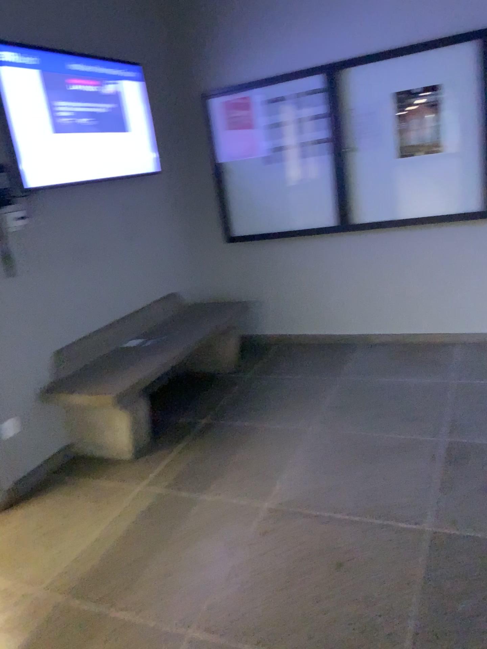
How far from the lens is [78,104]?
3.14 meters

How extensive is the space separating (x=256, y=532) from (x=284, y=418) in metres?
1.02

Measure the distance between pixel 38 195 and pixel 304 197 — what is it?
187cm

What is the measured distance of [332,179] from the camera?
3.86 meters

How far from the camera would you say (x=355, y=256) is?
13.1 ft

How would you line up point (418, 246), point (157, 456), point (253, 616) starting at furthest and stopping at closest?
1. point (418, 246)
2. point (157, 456)
3. point (253, 616)

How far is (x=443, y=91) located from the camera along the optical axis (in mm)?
3418

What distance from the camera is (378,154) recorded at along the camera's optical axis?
3691 millimetres

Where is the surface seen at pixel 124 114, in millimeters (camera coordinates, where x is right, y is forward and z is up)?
(-765, 3490, 1319)

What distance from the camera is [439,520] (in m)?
2.11

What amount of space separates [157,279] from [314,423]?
1.69m

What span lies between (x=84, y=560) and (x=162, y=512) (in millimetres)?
390

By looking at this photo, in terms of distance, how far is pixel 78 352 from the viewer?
317 cm

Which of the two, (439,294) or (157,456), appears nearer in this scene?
(157,456)

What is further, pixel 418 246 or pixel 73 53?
pixel 418 246

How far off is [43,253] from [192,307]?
1.41 meters

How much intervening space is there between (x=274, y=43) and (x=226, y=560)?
11.1 feet

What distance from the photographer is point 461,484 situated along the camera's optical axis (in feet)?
7.55

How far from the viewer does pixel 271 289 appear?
4.34m

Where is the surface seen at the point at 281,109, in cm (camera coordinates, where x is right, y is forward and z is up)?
(28, 387, 150)

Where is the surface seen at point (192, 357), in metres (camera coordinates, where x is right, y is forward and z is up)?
(-0.36, 3.91, -0.29)

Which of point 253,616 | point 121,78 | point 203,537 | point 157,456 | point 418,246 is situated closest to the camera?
point 253,616
